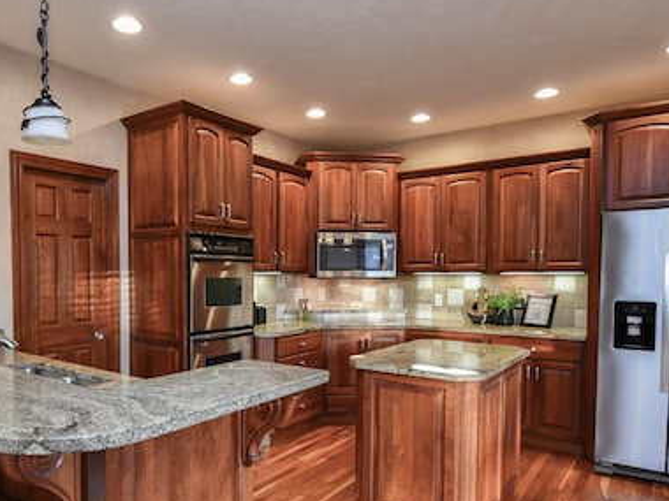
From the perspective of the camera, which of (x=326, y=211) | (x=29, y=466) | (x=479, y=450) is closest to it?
(x=29, y=466)

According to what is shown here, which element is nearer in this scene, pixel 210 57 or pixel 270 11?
pixel 270 11

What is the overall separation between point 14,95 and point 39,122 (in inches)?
64.2

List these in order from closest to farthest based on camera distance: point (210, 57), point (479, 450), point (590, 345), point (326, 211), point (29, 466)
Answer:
1. point (29, 466)
2. point (479, 450)
3. point (210, 57)
4. point (590, 345)
5. point (326, 211)

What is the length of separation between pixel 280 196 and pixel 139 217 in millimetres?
1545

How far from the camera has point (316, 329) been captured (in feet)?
15.3

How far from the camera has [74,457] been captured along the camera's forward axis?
1.21m

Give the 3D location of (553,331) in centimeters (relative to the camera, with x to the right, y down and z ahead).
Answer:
(176, 67, 443)

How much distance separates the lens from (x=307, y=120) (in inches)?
192

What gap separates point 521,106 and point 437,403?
9.90 ft

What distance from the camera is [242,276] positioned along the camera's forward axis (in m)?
3.97

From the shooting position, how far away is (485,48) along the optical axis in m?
3.43

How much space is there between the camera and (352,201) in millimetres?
5255

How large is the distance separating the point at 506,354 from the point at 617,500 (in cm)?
123

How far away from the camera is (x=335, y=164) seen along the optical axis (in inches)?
208

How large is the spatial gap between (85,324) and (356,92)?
264 centimetres

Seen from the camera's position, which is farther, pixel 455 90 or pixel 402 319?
pixel 402 319

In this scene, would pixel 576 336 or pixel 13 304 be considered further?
pixel 576 336

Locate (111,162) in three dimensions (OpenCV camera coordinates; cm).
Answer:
(-160, -63, 362)

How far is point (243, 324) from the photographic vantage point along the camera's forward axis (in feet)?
13.0

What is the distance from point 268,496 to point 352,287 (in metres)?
2.91

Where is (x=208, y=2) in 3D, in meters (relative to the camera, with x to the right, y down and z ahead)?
(-0.65, -1.25, 2.69)

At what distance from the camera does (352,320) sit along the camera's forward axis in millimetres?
5139
